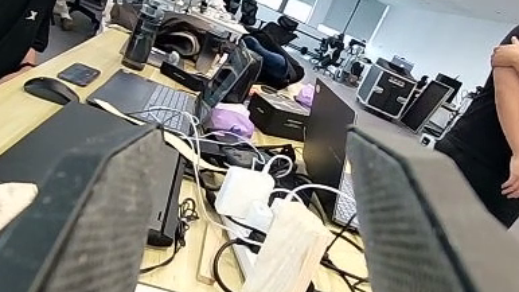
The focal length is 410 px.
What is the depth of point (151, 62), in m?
1.466
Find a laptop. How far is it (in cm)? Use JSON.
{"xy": [140, 97], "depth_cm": 106.6}
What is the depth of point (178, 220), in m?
0.622
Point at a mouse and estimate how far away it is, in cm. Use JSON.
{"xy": [47, 88], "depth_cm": 85.8}
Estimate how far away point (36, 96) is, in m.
0.840
